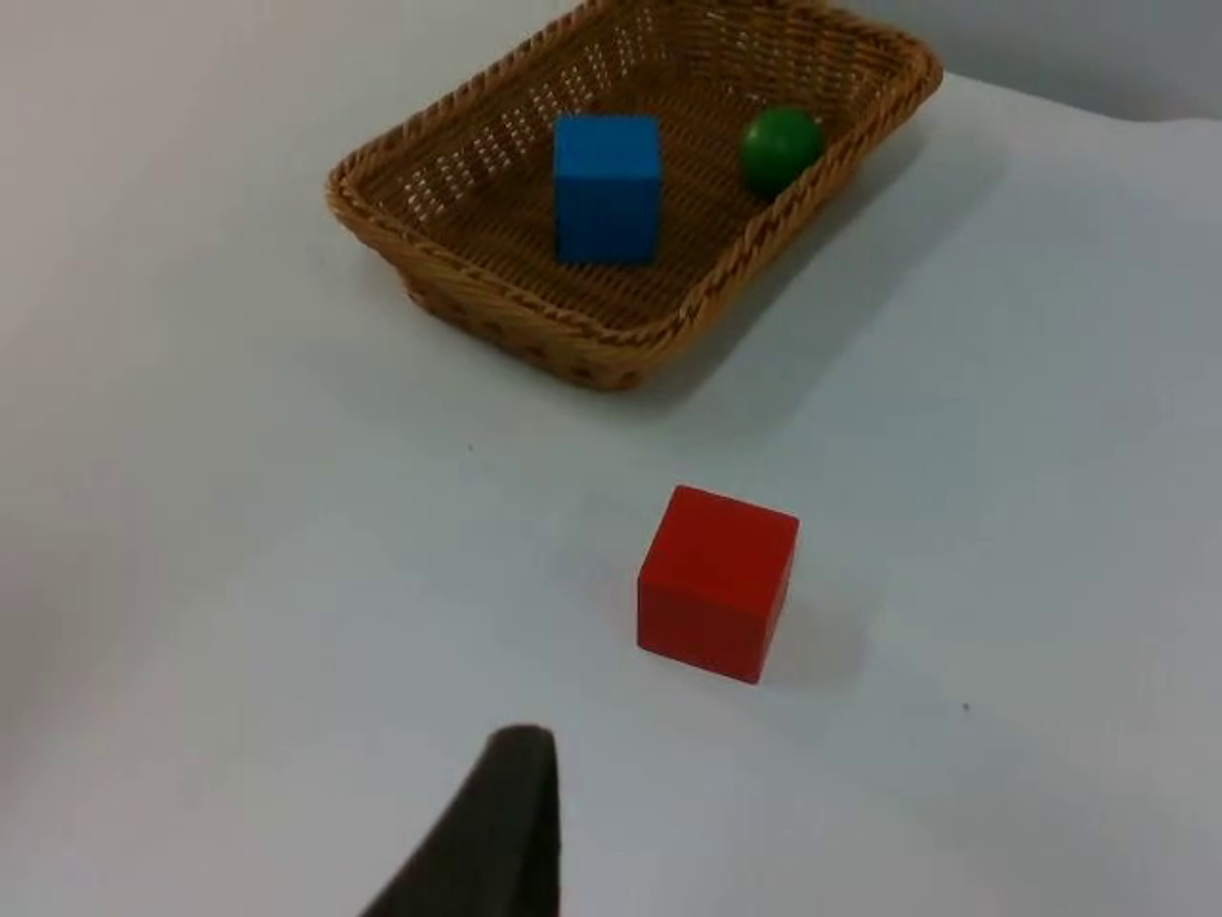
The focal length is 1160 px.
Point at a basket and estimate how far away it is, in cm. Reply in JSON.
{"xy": [447, 195], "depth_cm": 59.1}
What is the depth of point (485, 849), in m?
0.089
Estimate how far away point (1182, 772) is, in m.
0.421
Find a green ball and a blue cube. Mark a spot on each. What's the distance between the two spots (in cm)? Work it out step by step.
Green ball: pixel (783, 144), depth ≈ 58.7 cm
Blue cube: pixel (608, 153), depth ≈ 54.5 cm
Difference in the image plane ≈ 9.0 cm
Depth difference = 58.7 - 54.5 = 4.2 cm
Total distance = √(difference in the image plane² + depth difference²) = √(9.0² + 4.2²) = 9.9 cm
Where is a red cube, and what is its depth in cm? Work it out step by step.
Pixel: (715, 572)
Edges: (688, 661), (738, 501)
Size in the image = √((738 - 688)² + (661 - 501)²) = 168 px
Real size ≈ 6.5 cm
Depth = focal length · real size / size in the image = 1160 · 6.5 / 168 = 44.9 cm
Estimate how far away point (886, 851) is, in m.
0.403
